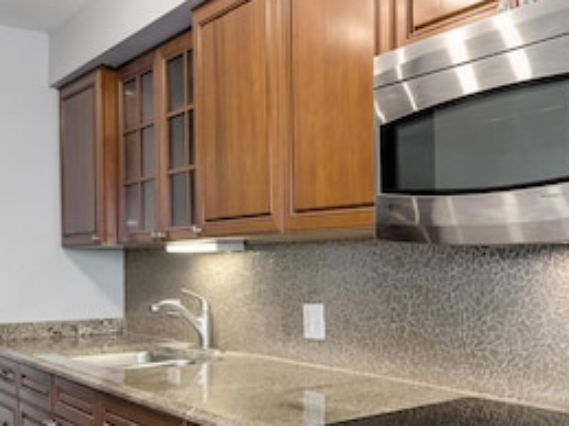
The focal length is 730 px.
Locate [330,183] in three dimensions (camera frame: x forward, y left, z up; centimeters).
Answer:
(195, -13, 8)

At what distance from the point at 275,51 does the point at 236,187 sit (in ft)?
1.45

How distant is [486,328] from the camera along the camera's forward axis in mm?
1838

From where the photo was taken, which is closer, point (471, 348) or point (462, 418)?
point (462, 418)

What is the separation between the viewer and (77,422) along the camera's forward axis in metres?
2.61

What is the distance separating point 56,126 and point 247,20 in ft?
6.40

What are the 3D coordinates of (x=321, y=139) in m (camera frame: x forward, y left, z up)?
(1.98, -0.11, 0.19)

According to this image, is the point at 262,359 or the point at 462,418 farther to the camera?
the point at 262,359

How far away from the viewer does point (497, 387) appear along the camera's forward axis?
5.87ft

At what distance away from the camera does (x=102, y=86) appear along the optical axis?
11.8 ft

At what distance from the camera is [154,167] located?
10.5 feet

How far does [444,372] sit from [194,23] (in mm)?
1492

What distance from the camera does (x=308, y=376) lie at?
231 centimetres

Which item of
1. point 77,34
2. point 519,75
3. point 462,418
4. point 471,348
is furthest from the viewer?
point 77,34

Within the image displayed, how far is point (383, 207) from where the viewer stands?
1.69 m

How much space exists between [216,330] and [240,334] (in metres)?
0.21

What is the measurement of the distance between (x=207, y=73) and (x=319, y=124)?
2.35ft

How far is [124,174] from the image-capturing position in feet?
11.5

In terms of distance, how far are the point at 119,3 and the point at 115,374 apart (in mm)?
1514

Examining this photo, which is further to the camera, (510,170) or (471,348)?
(471,348)

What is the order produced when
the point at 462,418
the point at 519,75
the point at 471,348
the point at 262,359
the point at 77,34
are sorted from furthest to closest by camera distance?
the point at 77,34 → the point at 262,359 → the point at 471,348 → the point at 462,418 → the point at 519,75

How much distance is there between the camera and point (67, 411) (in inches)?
106

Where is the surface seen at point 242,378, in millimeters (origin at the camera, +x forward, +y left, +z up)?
(2320, 119, -516)
